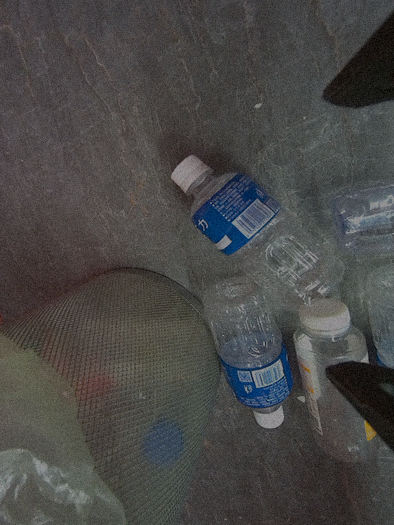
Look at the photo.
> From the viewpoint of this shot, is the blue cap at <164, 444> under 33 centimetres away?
yes
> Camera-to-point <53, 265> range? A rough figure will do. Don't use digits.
thirty-nine centimetres
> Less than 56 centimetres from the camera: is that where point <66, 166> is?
yes
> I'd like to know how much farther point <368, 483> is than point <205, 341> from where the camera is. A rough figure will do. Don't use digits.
five centimetres
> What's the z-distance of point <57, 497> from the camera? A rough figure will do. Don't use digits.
twelve centimetres
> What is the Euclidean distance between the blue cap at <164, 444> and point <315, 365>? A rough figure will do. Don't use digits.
fourteen centimetres
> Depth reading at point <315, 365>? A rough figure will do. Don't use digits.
twenty-six centimetres
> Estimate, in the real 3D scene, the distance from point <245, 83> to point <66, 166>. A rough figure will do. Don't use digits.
twenty-two centimetres
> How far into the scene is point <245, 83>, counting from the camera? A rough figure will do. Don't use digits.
twenty-three centimetres
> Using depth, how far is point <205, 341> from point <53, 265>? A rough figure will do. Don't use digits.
twenty-four centimetres
